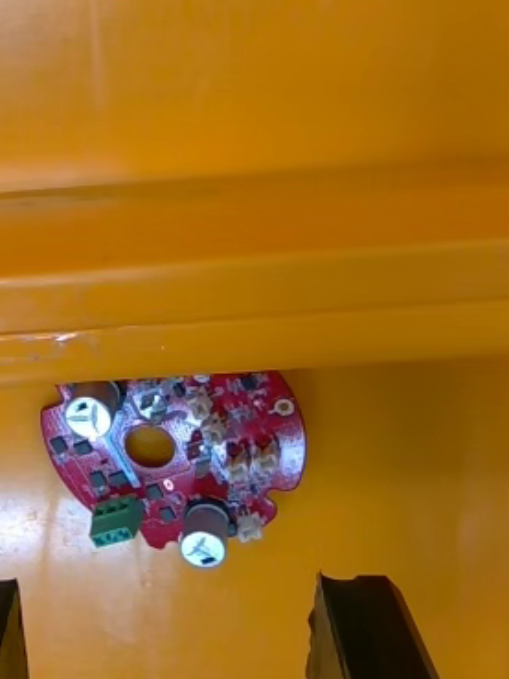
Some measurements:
How much distance separates the camera from the point at x=333, y=286? In centimetres, please. Reply in plain English.
About 17.5 cm from the camera.
How far into the scene is the point at x=359, y=322, counting from the camera? In centimetres, please. Reply in plain English.
18.0 cm.
The point at x=467, y=381 from the point at x=248, y=297, distance? In centimetres, please. Reply in plain English.
They're about 12.0 cm apart.
